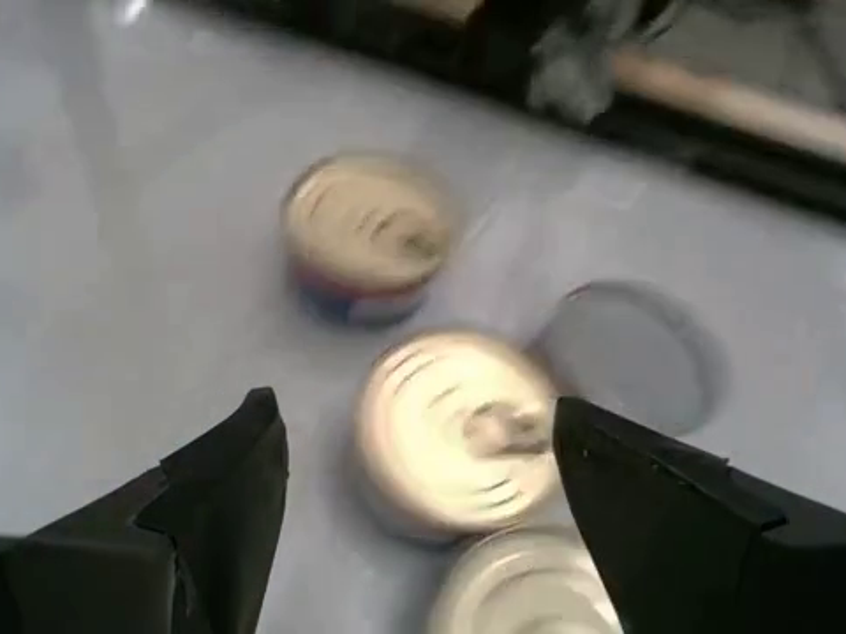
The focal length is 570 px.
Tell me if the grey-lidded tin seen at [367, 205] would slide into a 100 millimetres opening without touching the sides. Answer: Yes
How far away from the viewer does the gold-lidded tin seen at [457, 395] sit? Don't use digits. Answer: Two hundred twenty-nine millimetres
